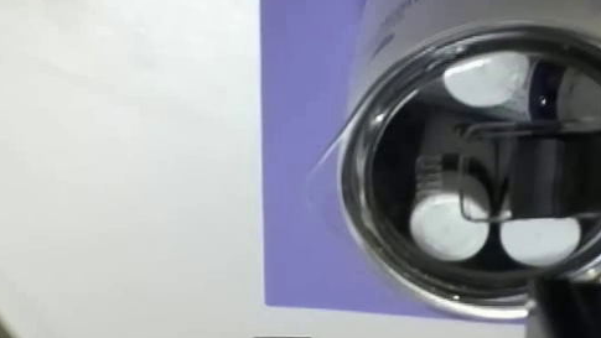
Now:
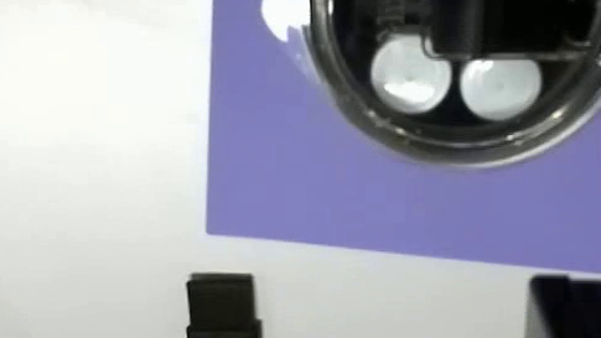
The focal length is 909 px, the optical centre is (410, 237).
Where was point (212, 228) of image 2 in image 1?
[271, 300]
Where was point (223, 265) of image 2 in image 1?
[283, 331]
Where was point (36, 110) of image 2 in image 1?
[99, 202]
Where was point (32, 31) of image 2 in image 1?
[90, 133]
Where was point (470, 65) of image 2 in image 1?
[507, 223]
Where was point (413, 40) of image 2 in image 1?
[451, 201]
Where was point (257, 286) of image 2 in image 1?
out of view
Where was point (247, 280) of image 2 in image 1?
out of view
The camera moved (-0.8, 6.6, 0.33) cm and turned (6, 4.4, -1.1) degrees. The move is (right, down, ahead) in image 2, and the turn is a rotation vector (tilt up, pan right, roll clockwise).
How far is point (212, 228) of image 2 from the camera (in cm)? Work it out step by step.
Match in image 1: (271, 300)
Lens distortion: small
Corrected for the turn = (271, 300) rotated by (-6, -4.4, 1.1) degrees = (194, 395)
Parallax in y = 395 - 228 = 167 px
Pixels from centre = 395 - 237 = 158 px
Depth = (focal length × move down - pixels from centre × move ahead) / parallax = (909 × 6.6 - 158 × 0.33) / 167 = (5999.4 - 52.14) / 167 = 5947.26 / 167 = 35.6 cm
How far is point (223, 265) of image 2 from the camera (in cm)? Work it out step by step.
Match in image 1: (283, 331)
Lens distortion: small
Corrected for the turn = (283, 331) rotated by (-6, -4.4, 1.1) degrees = (205, 427)
Parallax in y = 427 - 265 = 162 px
Pixels from centre = 427 - 237 = 190 px
Depth = (focal length × move down - pixels from centre × move ahead) / parallax = (909 × 6.6 - 190 × 0.33) / 162 = (5999.4 - 62.7) / 162 = 5936.7 / 162 = 36.6 cm
